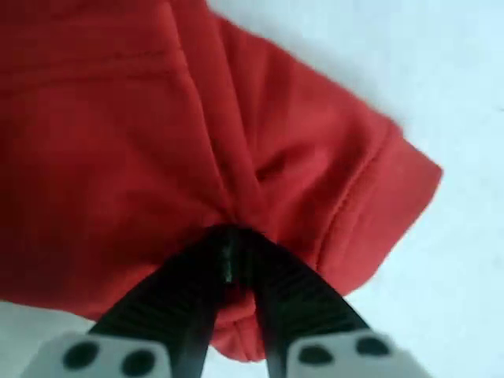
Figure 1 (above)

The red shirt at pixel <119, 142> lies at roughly eleven centimetres from the camera.
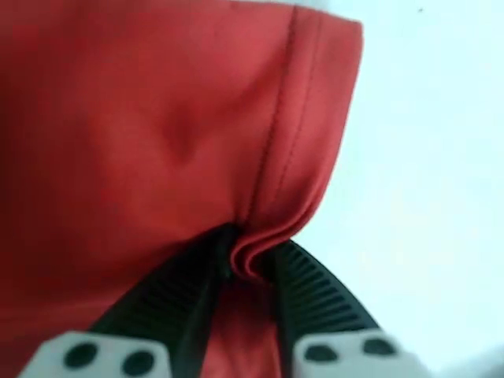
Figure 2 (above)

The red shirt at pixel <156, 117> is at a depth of eleven centimetres.
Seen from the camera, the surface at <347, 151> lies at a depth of eleven centimetres.
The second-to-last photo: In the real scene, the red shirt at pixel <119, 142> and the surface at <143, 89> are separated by two centimetres, point to point.
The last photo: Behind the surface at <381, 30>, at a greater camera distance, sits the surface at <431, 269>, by three centimetres.
